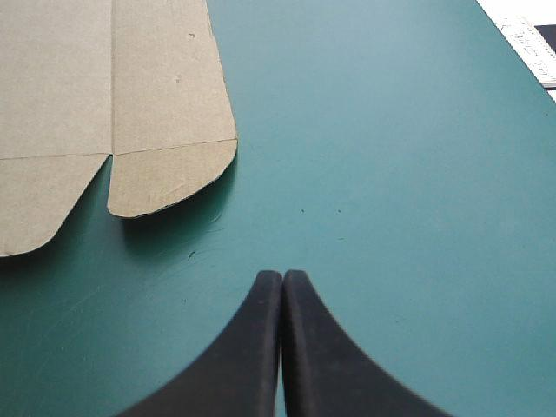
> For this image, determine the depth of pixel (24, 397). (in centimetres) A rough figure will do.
About 22 centimetres from the camera.
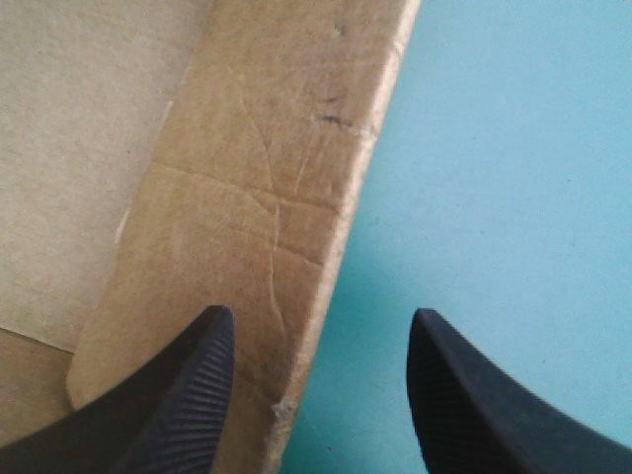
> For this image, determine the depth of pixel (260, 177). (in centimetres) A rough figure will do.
About 15 centimetres from the camera.
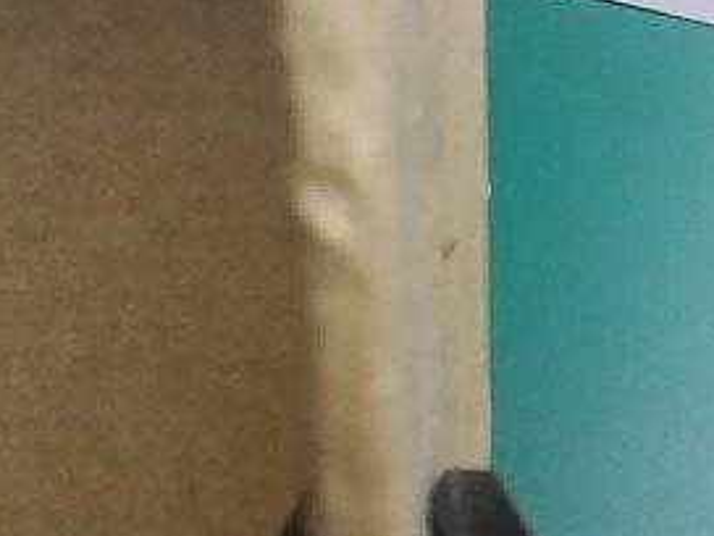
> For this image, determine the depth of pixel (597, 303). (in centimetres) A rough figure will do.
About 53 centimetres from the camera.
